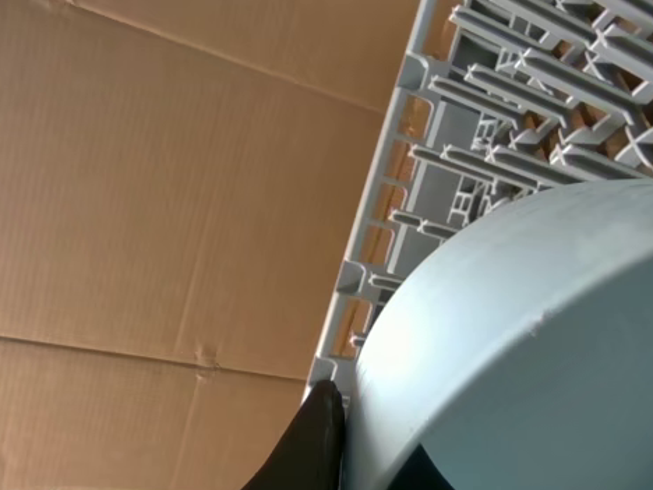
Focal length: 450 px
Which has the larger depth value, the spot at x=321, y=360 or the spot at x=649, y=370?
A: the spot at x=649, y=370
B: the spot at x=321, y=360
B

Which has the larger depth value, the spot at x=480, y=67 or the spot at x=286, y=260?
A: the spot at x=286, y=260
B: the spot at x=480, y=67
A

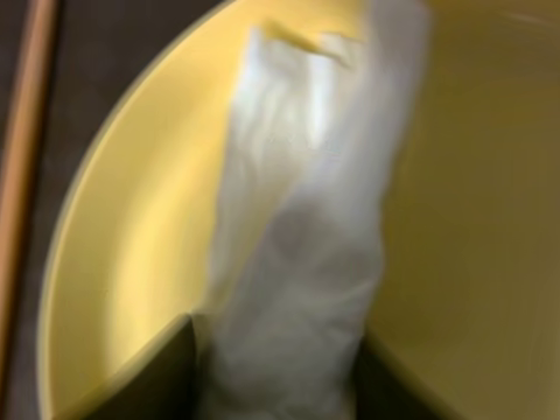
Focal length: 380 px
Which has the larger depth value, the spot at x=165, y=67 or the spot at x=85, y=77?
A: the spot at x=85, y=77
B: the spot at x=165, y=67
A

Which has the larger depth value, the spot at x=356, y=390 or the spot at x=350, y=110?
A: the spot at x=356, y=390
B: the spot at x=350, y=110
B

